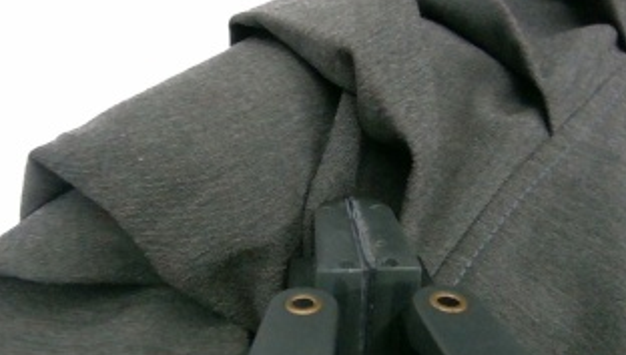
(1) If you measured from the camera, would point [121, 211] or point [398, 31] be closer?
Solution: point [121, 211]
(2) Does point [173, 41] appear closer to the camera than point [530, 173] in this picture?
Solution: No.
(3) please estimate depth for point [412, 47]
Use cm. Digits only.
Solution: 11.4
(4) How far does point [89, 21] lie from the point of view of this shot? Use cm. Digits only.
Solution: 16.6
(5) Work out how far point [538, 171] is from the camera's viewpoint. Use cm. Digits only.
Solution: 13.3
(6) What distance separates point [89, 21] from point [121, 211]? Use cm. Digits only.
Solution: 11.2
